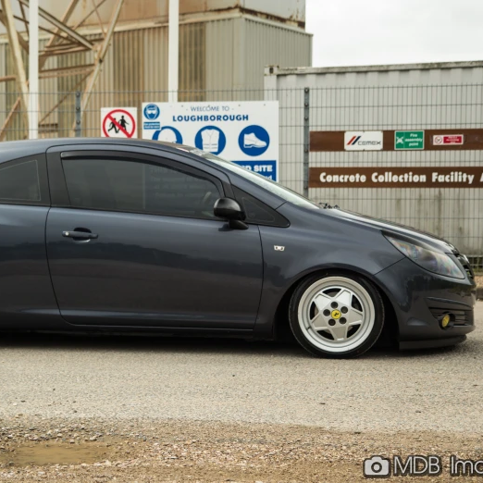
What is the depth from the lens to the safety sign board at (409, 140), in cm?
1143.8
